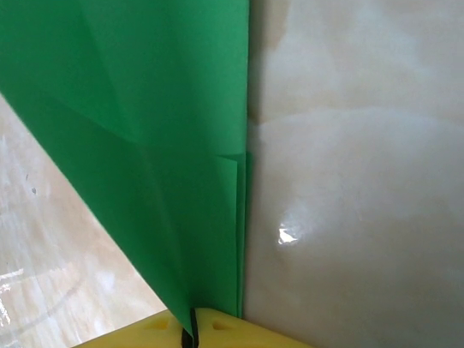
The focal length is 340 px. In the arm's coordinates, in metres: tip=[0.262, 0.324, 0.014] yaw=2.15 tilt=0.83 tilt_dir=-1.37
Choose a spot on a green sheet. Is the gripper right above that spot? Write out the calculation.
Green sheet: at (148, 99)
Going straight down, the gripper lands at: (201, 318)
Gap right in the image: about -0.003 m
Gap up in the image: about 0.059 m
Image right, in the arm's axes = (cos(yaw), sin(yaw)) = (cos(2.15), sin(2.15)) = (-0.547, 0.837)
Image up, in the arm's axes = (-sin(yaw), cos(yaw)) = (-0.837, -0.547)
Move = gap right * image right + gap up * image up = -0.003 * (-0.547, 0.837) + 0.059 * (-0.837, -0.547) = (-0.048, -0.035) m
Goal = tip + move = (0.262, 0.324) + (-0.048, -0.035) = (0.214, 0.289) m
Distance to move = sqrt((-0.048)^2 + (-0.035)^2) = 0.059 m
Lined up (within 0.02 m)? 0.059 >= 0.02, so no
